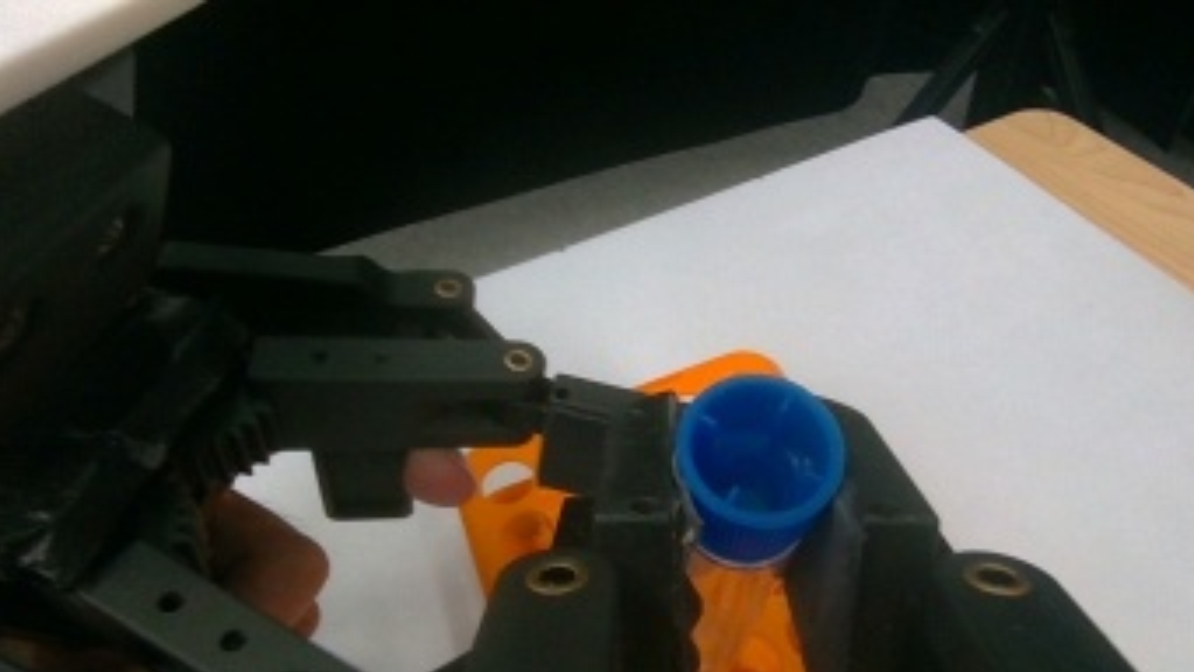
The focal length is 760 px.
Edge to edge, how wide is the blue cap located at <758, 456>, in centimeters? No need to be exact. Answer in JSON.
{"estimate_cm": 2}
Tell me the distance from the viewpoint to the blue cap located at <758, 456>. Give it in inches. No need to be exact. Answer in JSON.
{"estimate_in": 4}
